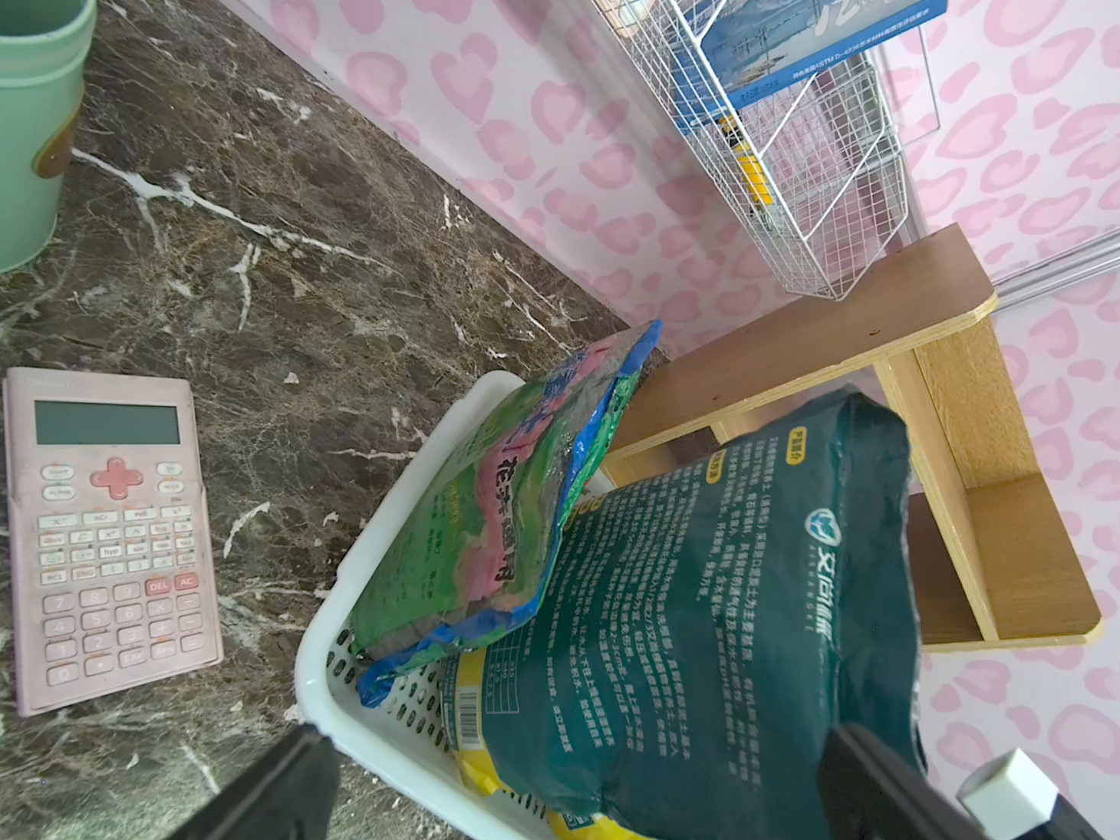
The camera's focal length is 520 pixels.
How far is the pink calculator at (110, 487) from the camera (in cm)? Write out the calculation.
Actual size ≈ 16.0 cm
Edge pixels: (106, 374), (119, 689)
Apparent size = sqrt((119 - 106)^2 + (689 - 374)^2) = 315 px
Distance = focal length * actual size / apparent size = 520 * 16.0 / 315 = 26.4 cm
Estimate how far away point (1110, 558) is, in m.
0.662
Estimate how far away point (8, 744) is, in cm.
23.9
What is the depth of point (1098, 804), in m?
0.617
